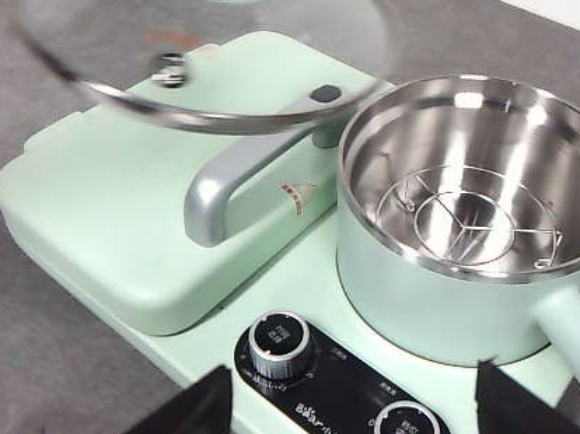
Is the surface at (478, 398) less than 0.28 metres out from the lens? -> yes
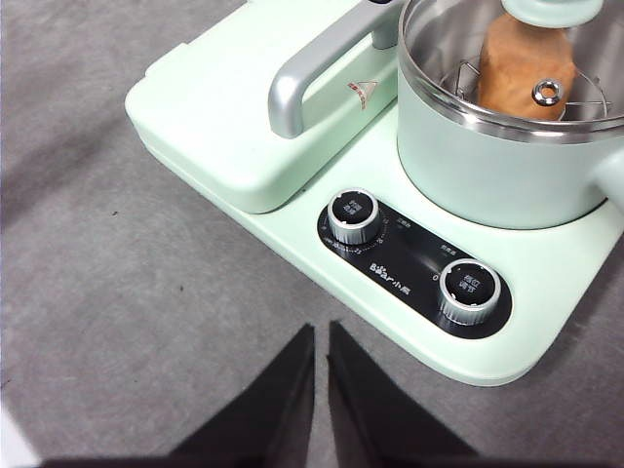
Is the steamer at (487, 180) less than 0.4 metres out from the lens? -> yes
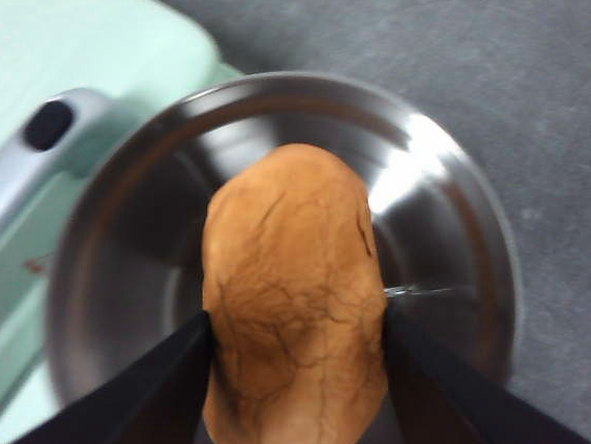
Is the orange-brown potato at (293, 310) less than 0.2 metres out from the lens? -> yes
